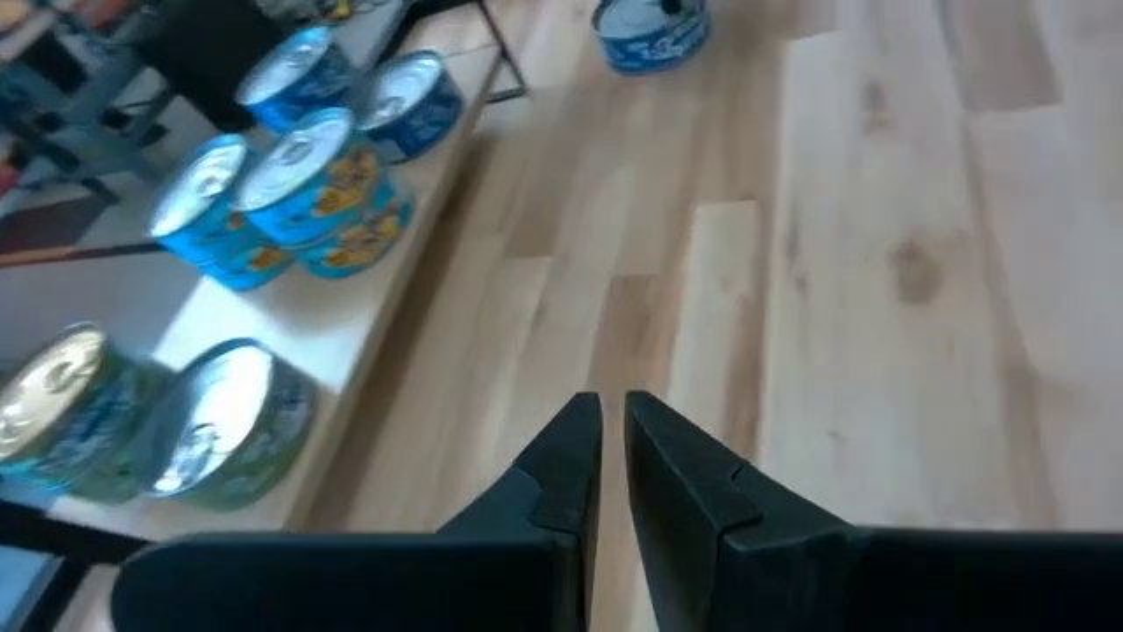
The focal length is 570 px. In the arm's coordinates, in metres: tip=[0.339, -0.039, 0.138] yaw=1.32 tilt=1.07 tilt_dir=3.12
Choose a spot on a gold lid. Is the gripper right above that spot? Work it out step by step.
Gold lid: pixel (44, 387)
Spot straight below the gripper: (744, 593)
Gap right in the picture ≈ -0.324 m
Gap up in the picture ≈ 0.105 m
Picture right, in the arm's axes = (cos(yaw), sin(yaw)) = (cos(1.32), sin(1.32)) = (0.248, 0.969)
Picture up, in the arm's axes = (-sin(yaw), cos(yaw)) = (-0.969, 0.248)
Move = gap right × picture right + gap up × picture up = -0.324 × (0.248, 0.969) + 0.105 × (-0.969, 0.248) = (-0.182, -0.288) m
Target = tip + move = (0.339, -0.039) + (-0.182, -0.288) = (0.157, -0.327) m
Distance to move = √((-0.182)² + (-0.288)²) = 0.341 m
Lined up (within 0.02 m)? 0.341 ≥ 0.02, so no
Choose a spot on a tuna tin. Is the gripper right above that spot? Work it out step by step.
Tuna tin: pixel (299, 81)
Spot straight below the gripper: (744, 593)
Gap right in the picture ≈ -0.229 m
Gap up in the picture ≈ 0.336 m
Picture right, in the arm's axes = (cos(yaw), sin(yaw)) = (cos(1.32), sin(1.32)) = (0.248, 0.969)
Picture up, in the arm's axes = (-sin(yaw), cos(yaw)) = (-0.969, 0.248)
Move = gap right × picture right + gap up × picture up = -0.229 × (0.248, 0.969) + 0.336 × (-0.969, 0.248) = (-0.382, -0.139) m
Target = tip + move = (0.339, -0.039) + (-0.382, -0.139) = (-0.043, -0.178) m
Distance to move = √((-0.382)² + (-0.139)²) = 0.407 m
Lined up (within 0.02 m)? 0.407 ≥ 0.02, so no
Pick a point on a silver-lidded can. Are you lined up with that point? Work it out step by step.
Silver-lidded can: pixel (220, 441)
Spot straight below the gripper: (744, 593)
Gap right in the picture ≈ -0.217 m
Gap up in the picture ≈ 0.068 m
Picture right, in the arm's axes = (cos(yaw), sin(yaw)) = (cos(1.32), sin(1.32)) = (0.248, 0.969)
Picture up, in the arm's axes = (-sin(yaw), cos(yaw)) = (-0.969, 0.248)
Move = gap right × picture right + gap up × picture up = -0.217 × (0.248, 0.969) + 0.068 × (-0.969, 0.248) = (-0.120, -0.193) m
Target = tip + move = (0.339, -0.039) + (-0.120, -0.193) = (0.219, -0.232) m
Distance to move = √((-0.120)² + (-0.193)²) = 0.227 m
Lined up (within 0.02 m)? 0.227 ≥ 0.02, so no
